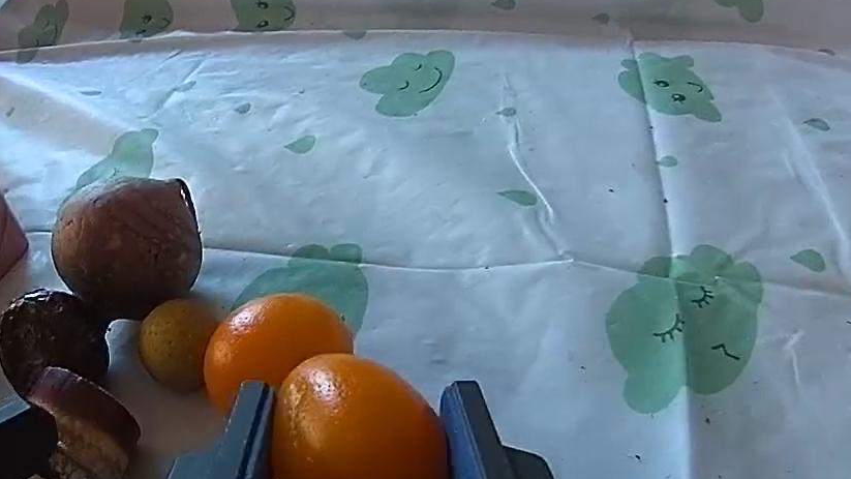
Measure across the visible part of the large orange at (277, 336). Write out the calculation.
True span ~ 3.7 cm
Edges: (204, 373), (333, 310)
Span in the image = sqrt((333 - 204)**2 + (373 - 310)**2) = 144 px
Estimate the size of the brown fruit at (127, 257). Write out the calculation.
True span ~ 4.2 cm
Edges: (127, 178), (127, 318)
Span in the image = 318 - 178 = 140 px
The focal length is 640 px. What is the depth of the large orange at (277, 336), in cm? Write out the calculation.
Depth = focal length * true span / span in the image = 640 * 3.7 / 144 = 16.4 cm
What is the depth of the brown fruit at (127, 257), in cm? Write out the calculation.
Depth = focal length * true span / span in the image = 640 * 4.2 / 140 = 19.2 cm
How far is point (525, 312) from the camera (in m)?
0.18
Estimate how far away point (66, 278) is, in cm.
18.3
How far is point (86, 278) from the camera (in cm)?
17.8
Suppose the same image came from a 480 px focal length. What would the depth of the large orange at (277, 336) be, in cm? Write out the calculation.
Depth = focal length * true span / span in the image = 480 * 3.7 / 144 = 12.3 cm
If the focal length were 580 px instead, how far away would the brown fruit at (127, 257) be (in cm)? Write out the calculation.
Depth = focal length * true span / span in the image = 580 * 4.2 / 140 = 17.4 cm
